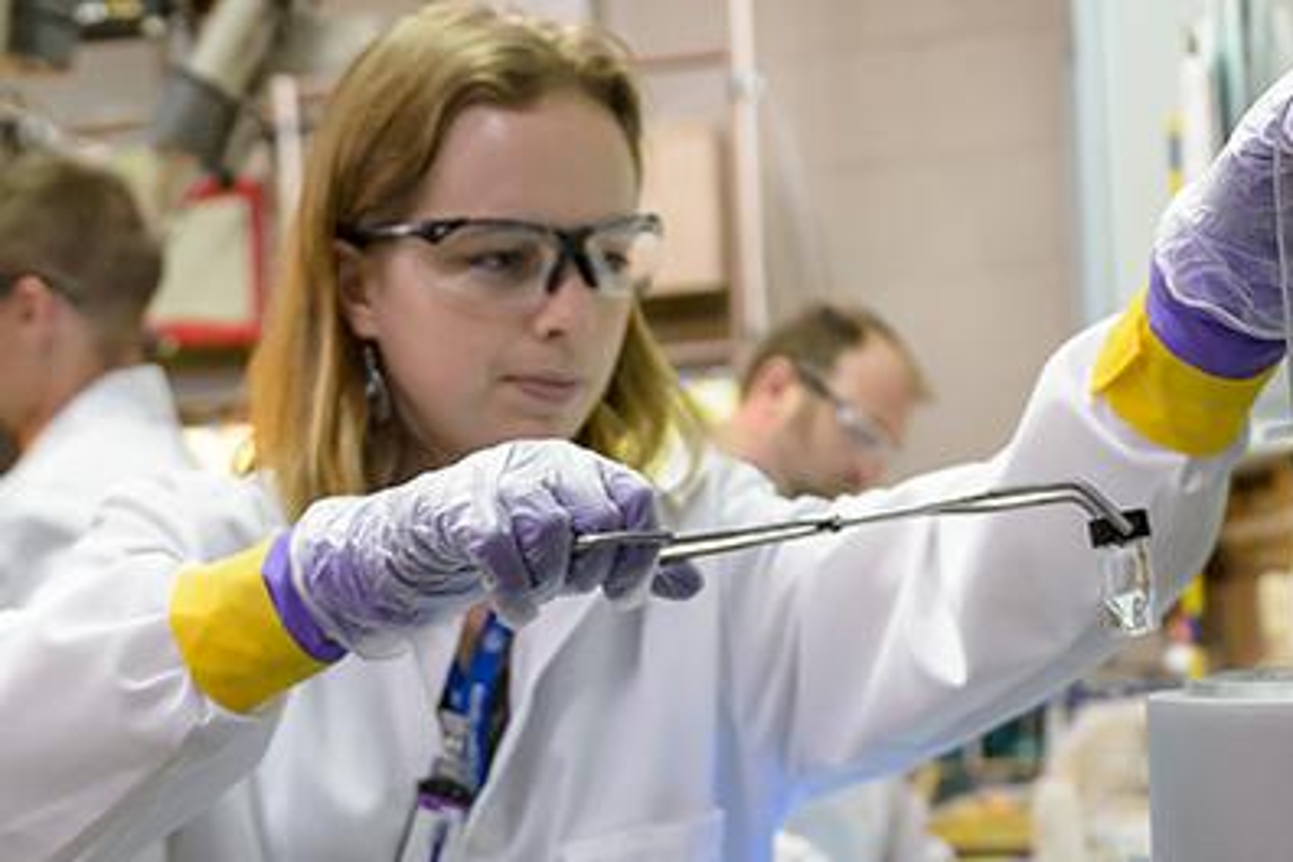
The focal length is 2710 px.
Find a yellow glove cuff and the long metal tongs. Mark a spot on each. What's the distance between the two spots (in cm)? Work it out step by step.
Yellow glove cuff: at (1170, 390), depth ≈ 115.0 cm
Long metal tongs: at (837, 520), depth ≈ 104.7 cm
Difference across the image ≈ 15.4 cm
Depth difference = 115.0 − 104.7 = 10.3 cm
Straight-line distance = √(difference across the image² + depth difference²) = √(15.4² + 10.3²) = 18.5 cm
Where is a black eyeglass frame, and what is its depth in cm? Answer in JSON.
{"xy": [556, 233], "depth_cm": 127.3}
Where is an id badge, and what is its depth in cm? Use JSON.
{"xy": [429, 840], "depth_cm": 129.7}
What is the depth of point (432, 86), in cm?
130.0
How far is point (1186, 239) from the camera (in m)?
1.080
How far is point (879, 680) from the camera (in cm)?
130.5
